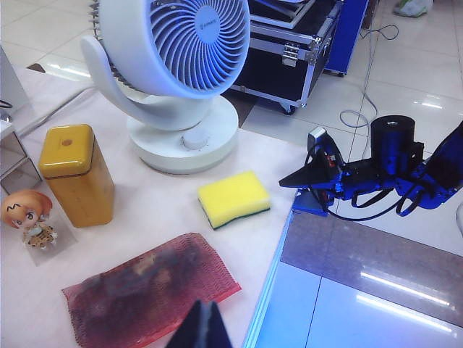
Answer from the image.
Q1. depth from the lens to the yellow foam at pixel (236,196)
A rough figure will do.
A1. 52 cm

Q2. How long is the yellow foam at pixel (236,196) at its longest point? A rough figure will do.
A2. 10 cm

